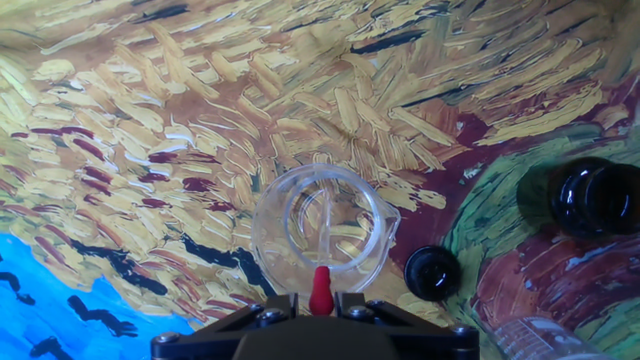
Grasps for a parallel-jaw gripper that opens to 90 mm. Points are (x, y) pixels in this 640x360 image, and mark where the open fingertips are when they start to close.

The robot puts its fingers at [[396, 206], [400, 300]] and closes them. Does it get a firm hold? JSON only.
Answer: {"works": false, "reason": "slips"}

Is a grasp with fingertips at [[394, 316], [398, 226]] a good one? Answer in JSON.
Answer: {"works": false, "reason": "slips"}

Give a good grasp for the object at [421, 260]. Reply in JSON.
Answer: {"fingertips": [[431, 318], [432, 227]]}

